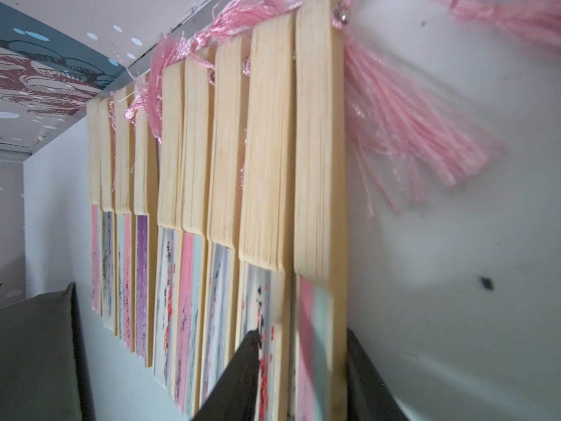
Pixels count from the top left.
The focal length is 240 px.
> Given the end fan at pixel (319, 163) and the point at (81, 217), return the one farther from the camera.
The point at (81, 217) is further away.
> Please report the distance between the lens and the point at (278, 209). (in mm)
Looks like 103 millimeters.
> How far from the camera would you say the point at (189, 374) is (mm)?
150 millimeters from the camera.
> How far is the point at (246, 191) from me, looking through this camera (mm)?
The camera is 114 millimeters from the point at (246, 191).
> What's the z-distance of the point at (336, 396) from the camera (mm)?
Depth: 81 millimeters.
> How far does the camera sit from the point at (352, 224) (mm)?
It's roughly 89 millimeters from the lens.
